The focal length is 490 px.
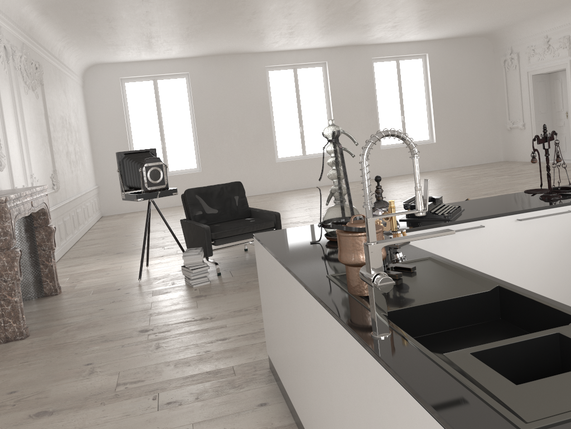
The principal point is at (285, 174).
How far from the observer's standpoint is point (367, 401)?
140 cm

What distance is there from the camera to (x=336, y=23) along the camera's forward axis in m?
10.8

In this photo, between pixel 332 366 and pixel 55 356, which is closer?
pixel 332 366

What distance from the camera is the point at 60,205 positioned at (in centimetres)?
801

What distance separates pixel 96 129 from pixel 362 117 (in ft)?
23.6

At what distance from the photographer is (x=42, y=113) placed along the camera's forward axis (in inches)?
308

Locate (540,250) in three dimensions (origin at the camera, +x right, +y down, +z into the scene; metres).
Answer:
(1.54, 0.46, 2.98)

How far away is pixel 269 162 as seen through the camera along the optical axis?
13.6m

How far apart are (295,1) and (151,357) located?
680 centimetres

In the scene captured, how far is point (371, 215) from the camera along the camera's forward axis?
137 cm

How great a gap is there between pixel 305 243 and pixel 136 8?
664 centimetres

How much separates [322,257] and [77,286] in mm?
4462

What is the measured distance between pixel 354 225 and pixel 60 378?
2734mm

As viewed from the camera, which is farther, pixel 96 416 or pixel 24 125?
pixel 24 125

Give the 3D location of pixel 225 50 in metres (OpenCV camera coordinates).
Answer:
(-1.52, -3.14, 12.47)

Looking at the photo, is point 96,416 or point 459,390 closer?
point 459,390

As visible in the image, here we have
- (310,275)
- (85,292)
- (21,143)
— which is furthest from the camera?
(21,143)

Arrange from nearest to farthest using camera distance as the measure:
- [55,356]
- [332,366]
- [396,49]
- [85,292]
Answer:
[332,366] < [55,356] < [85,292] < [396,49]

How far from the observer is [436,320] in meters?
1.64

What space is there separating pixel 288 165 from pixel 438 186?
168 inches

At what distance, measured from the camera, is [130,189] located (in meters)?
6.05

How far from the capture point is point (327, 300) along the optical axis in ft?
5.71

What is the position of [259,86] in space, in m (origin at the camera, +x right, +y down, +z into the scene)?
(-0.72, -2.39, 13.39)
